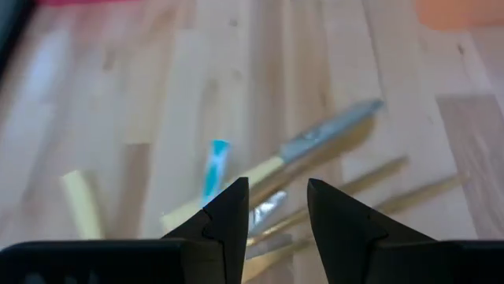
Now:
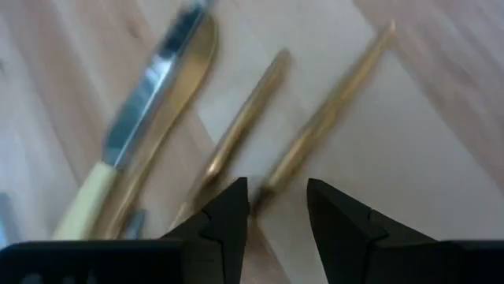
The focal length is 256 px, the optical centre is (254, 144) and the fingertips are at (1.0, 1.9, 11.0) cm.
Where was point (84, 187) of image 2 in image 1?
[261, 163]
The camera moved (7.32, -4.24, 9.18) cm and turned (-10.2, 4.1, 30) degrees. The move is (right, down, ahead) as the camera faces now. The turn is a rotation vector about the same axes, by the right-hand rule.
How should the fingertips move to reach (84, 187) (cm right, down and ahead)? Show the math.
Same point in image 1: (261, 163)
Lens distortion: small
With the camera's turn undone = (261, 163) rotated by (10.2, -4.1, -30) degrees = (240, 118)
Disparity in x = 240 - 84 = 156 px
Pixels from centre = 240 - 254 = -14 px
Depth = (focal length * move right - pixels from centre * move ahead) / disparity = (256 * 7.32 - (-14) * 9.18) / 156 = (1873.92 - (-128.52)) / 156 = 2002.44 / 156 = 12.8 cm
Right of the camera = (x - centre x) * depth / focal length = (84 - 254) * 12.8 / 256 = -8.5 cm
Down from the camera = (y - centre y) * depth / focal length = (187 - 144) * 12.8 / 256 = 2.1 cm
Offset = (right, down, depth) - fingertips = (-8.5, 2.1, 12.8) - (1.0, 1.9, 11.0) = (-9.5, 0.2, 1.8) cm
Would the fingertips close on that exact spot? no
